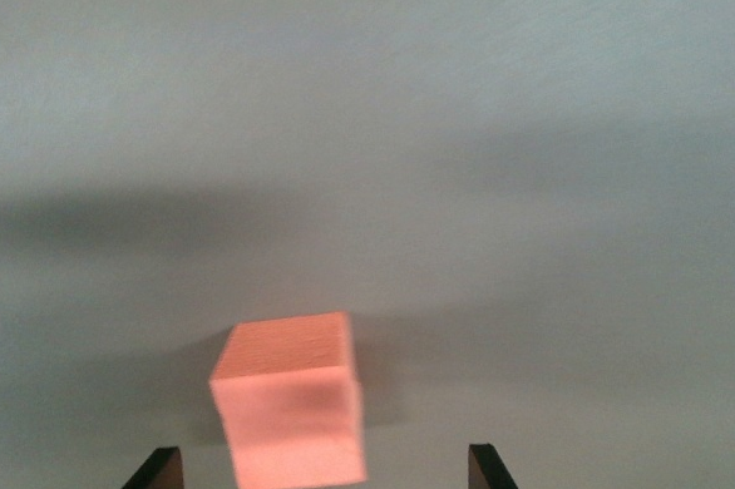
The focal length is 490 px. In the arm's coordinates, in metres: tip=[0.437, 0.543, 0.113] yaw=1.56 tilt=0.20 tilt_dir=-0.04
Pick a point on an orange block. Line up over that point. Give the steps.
Orange block: pixel (290, 401)
Where the gripper would land: (331, 388)
Gap right in the image ≈ -0.018 m
Gap up in the image ≈ -0.005 m
Image right, in the arm's axes = (cos(yaw), sin(yaw)) = (cos(1.56), sin(1.56)) = (0.011, 1.000)
Image up, in the arm's axes = (-sin(yaw), cos(yaw)) = (-1.000, 0.011)
Move = gap right × image right + gap up × image up = -0.018 × (0.011, 1.000) + (-0.005) × (-1.000, 0.011) = (0.005, -0.018) m
Target = tip + move = (0.437, 0.543) + (0.005, -0.018) = (0.442, 0.525) m
Distance to move = √(0.005² + (-0.018)²) = 0.019 m
Lined up before moving (within 0.02 m)? 0.019 < 0.02, so yes
